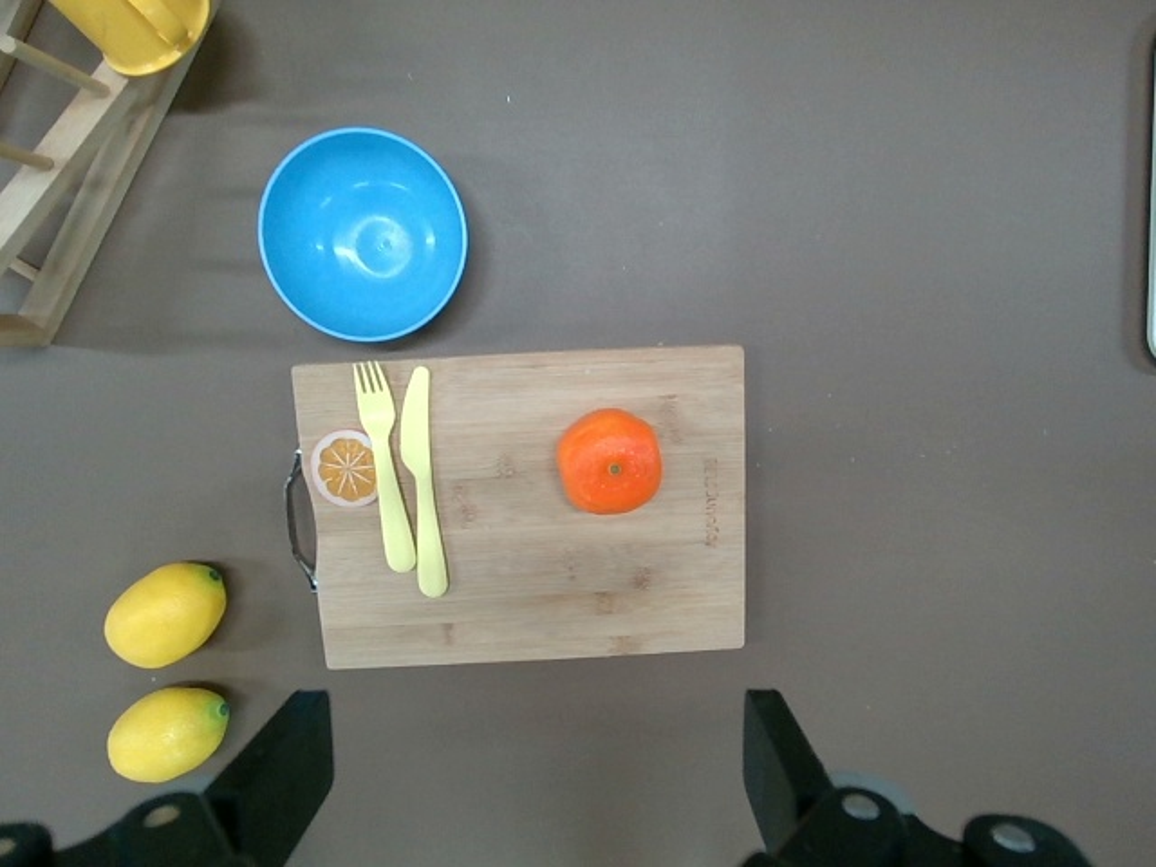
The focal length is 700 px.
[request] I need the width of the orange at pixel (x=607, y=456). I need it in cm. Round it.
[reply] 7
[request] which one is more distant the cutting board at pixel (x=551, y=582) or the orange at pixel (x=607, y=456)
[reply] cutting board
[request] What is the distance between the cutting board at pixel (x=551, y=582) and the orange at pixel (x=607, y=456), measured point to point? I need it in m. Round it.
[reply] 0.13
